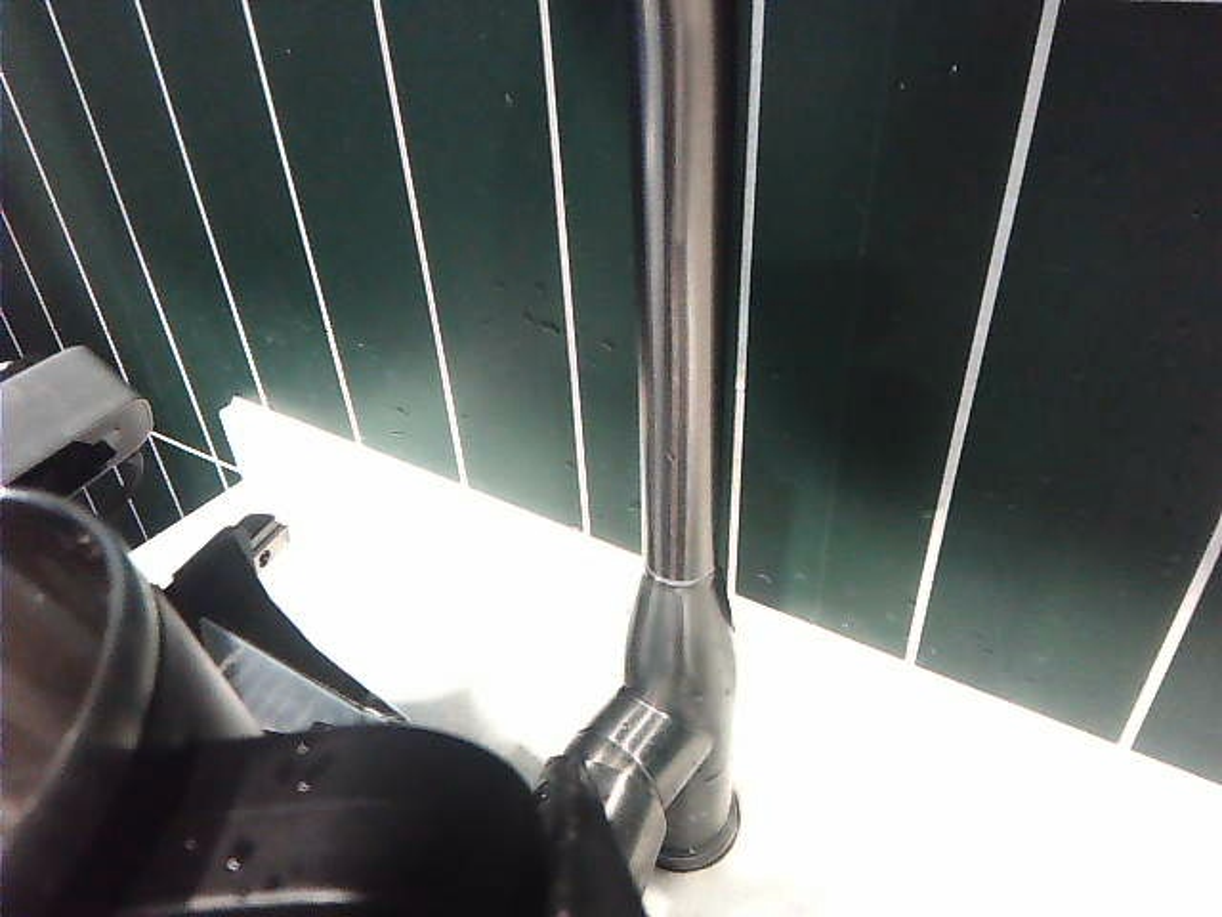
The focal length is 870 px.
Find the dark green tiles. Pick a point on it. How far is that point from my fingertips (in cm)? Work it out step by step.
Where the fingertips would meet: at (540, 794), depth ≈ 9.6 cm
Dark green tiles: at (860, 287), depth ≈ 27.7 cm
Forward = object depth - fingertip depth = 27.7 - 9.6 = 18.1 cm
Right of the fingertips ≈ 8.5 cm
Down from the fingertips ≈ -9.1 cm
Total distance = √(forward² + right² + down²) = √(18.1² + 8.5² + (-9.1)²) = 22.0 cm
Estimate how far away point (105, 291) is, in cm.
55.7
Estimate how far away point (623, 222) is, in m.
0.313
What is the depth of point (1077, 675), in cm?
30.7
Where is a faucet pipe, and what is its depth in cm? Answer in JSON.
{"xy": [682, 287], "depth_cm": 20.9}
